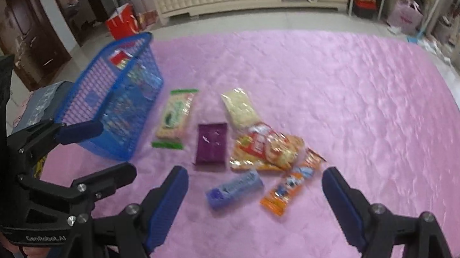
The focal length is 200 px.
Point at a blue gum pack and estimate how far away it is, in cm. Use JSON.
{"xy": [235, 188], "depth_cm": 24.9}
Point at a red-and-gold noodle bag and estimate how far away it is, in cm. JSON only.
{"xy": [268, 149], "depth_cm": 28.7}
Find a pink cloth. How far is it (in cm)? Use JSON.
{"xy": [350, 90], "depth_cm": 34.5}
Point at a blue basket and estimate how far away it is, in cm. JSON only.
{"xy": [94, 87], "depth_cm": 33.7}
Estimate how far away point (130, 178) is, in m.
0.119
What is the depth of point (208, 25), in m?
1.431
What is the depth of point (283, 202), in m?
0.235
